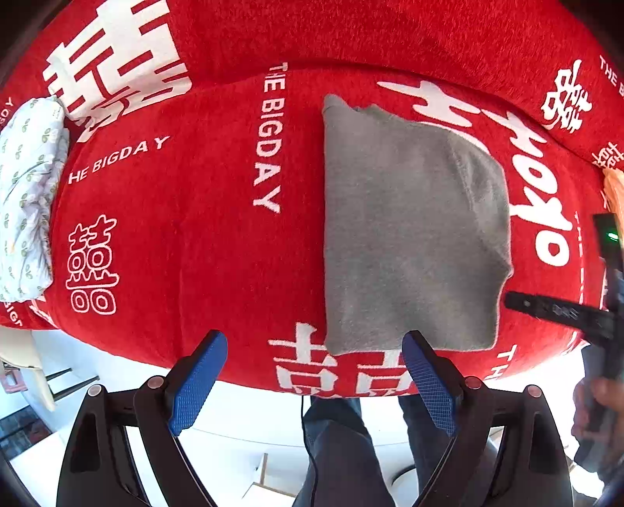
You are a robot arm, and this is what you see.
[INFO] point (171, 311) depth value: 285 millimeters
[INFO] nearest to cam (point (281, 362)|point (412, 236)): point (412, 236)
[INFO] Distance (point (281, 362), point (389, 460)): 897 millimeters
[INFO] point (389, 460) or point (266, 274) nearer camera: point (266, 274)
